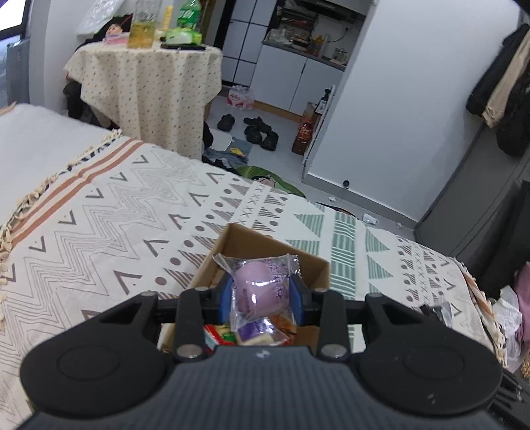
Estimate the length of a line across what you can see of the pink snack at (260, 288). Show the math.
Physical size ≈ 3.4 cm
Edges: (259, 260), (263, 317)
Size in the image = √((263 − 259)² + (317 − 260)²) = 57 px
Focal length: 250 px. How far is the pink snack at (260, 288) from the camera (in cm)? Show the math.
Distance from the camera = focal length × physical size ÷ size in the image = 250 × 3.4 ÷ 57 = 14.9 cm
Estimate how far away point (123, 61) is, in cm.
51.1
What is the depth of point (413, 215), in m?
1.519
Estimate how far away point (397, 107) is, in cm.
113.8
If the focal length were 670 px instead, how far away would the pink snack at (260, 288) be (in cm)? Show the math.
Distance from the camera = focal length × physical size ÷ size in the image = 670 × 3.4 ÷ 57 = 40.0 cm
